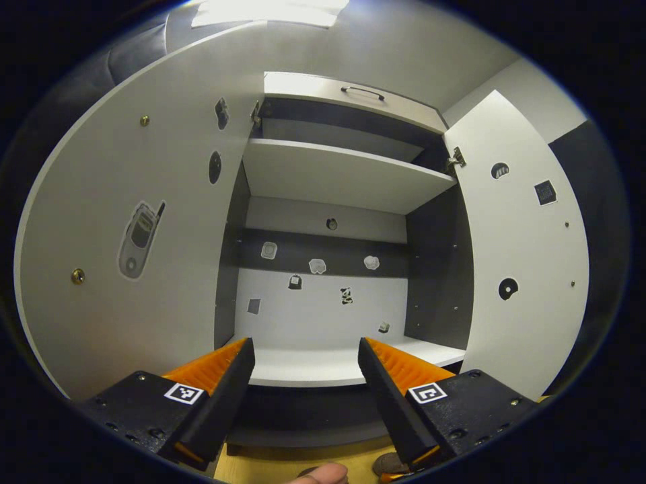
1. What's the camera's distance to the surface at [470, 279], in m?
Somewhere near 0.361 meters.
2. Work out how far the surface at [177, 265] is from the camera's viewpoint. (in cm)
14.3 centimeters or so.
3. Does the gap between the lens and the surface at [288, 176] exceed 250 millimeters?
Yes
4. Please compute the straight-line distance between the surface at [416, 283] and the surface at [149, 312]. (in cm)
Best guess: 60.9 centimeters.
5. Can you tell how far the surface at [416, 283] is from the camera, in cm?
The depth is 56.7 centimeters.
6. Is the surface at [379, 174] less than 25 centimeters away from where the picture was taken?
No
